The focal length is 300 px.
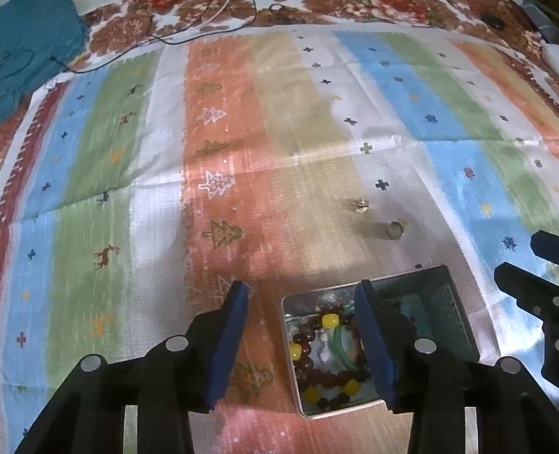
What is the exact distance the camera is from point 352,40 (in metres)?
0.538

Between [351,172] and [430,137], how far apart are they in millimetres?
147

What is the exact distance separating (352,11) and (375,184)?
59.9 centimetres

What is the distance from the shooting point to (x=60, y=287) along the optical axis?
269 millimetres

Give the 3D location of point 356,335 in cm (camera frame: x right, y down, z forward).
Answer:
(6.3, 9.1, 23.2)

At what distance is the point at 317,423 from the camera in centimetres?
20.9

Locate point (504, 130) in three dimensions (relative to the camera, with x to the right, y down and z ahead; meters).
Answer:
(0.396, -0.169, 0.401)

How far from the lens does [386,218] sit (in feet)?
1.028

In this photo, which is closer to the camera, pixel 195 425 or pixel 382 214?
pixel 195 425

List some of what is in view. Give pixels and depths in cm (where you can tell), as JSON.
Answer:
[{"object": "striped mat", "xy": [276, 129], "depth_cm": 38.6}, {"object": "teal garment", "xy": [23, 41]}, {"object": "bed", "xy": [393, 2], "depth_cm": 64.1}]

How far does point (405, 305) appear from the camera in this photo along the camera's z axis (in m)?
0.252

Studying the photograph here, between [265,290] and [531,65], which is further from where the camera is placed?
[531,65]

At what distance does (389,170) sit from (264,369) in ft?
0.874

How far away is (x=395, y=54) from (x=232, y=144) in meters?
0.415

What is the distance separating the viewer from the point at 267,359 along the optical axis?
239 millimetres

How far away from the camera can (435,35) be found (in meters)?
0.589

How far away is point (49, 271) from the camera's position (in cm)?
27.9

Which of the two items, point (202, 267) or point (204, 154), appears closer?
point (202, 267)
